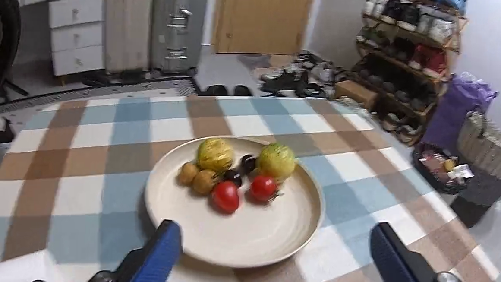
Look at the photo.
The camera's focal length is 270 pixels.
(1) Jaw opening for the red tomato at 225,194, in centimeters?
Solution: My estimate is 3.3 cm.
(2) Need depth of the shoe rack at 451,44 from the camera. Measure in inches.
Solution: Maybe 52.0 in.
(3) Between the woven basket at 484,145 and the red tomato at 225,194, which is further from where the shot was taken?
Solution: Looks like the woven basket.
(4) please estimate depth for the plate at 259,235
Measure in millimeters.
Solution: Around 306 mm.
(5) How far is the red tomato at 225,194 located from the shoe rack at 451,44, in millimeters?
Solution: About 1711 mm, straight-line.
